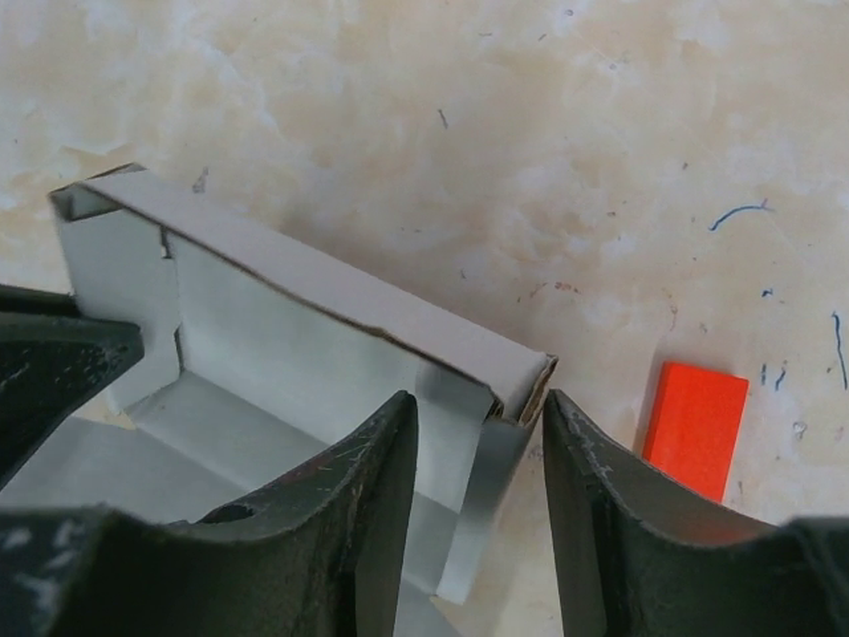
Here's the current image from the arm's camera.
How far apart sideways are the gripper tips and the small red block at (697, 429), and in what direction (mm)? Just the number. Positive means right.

+66

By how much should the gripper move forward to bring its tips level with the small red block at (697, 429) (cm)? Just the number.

0.7

